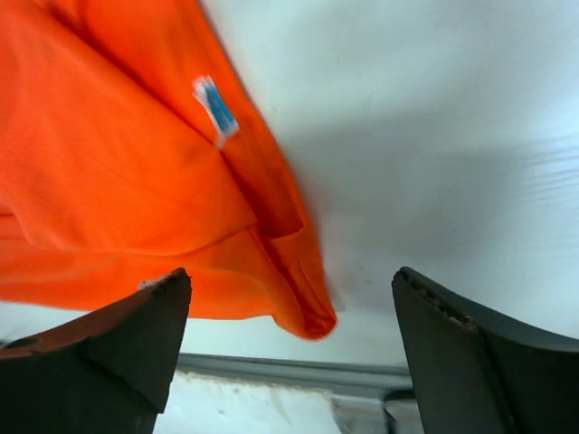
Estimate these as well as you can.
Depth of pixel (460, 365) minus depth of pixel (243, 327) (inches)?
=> -6.3 inches
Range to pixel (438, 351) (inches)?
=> 4.1 inches
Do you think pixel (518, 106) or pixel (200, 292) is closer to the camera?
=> pixel (518, 106)
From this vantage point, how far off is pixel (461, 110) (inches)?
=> 5.0 inches
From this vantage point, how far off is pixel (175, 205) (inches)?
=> 7.3 inches
